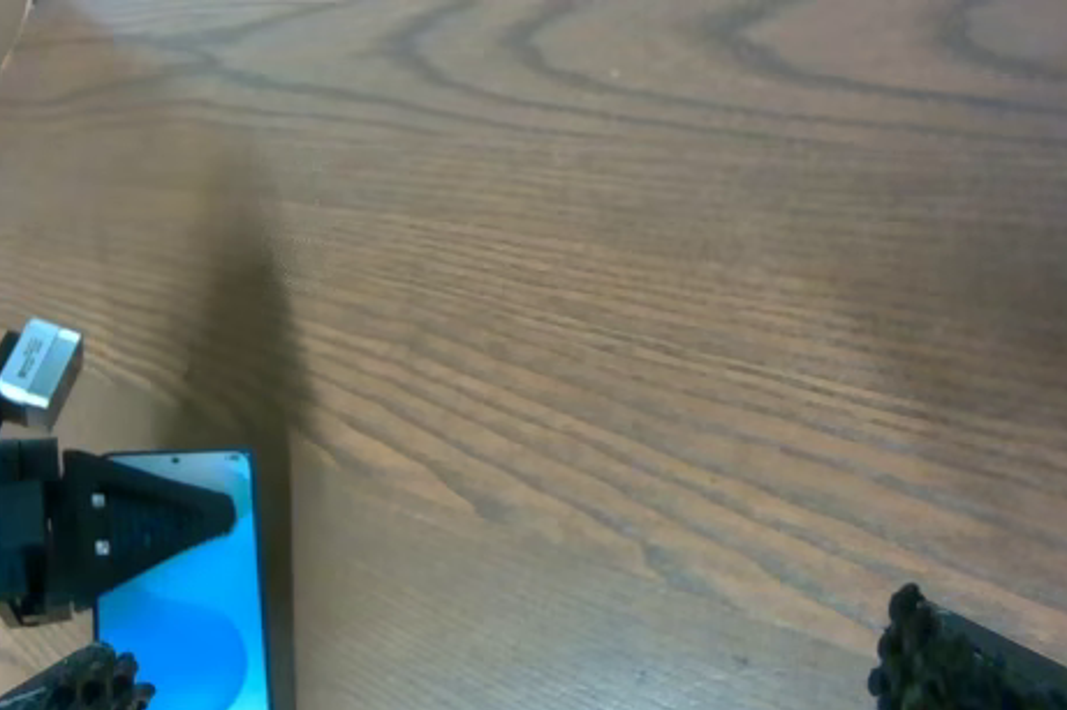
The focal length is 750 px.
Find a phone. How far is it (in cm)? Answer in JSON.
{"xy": [177, 616], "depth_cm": 34.4}
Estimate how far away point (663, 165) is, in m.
0.341
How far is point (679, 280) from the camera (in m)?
0.323
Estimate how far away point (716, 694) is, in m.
0.272
